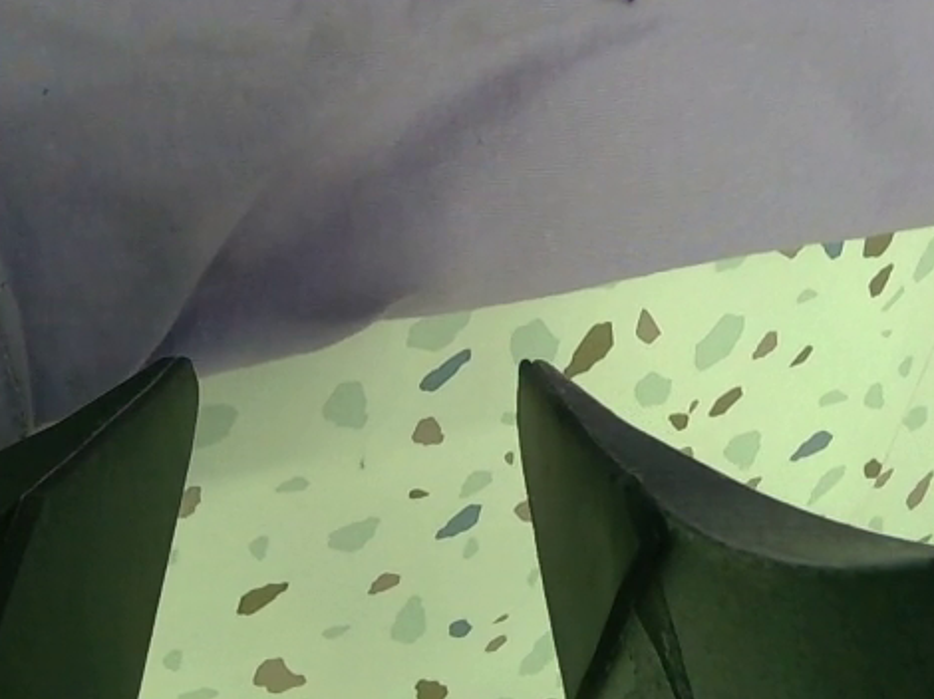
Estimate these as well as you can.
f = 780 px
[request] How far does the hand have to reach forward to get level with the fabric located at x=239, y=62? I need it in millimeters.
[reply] 48 millimeters ahead.
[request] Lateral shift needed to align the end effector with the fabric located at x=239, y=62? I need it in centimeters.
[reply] 2.2 centimeters left.
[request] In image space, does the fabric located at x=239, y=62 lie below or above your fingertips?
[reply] The fabric located at x=239, y=62 appears above the fingertips in the image.
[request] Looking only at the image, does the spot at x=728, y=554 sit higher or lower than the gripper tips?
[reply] The spot at x=728, y=554 is lower in the image.
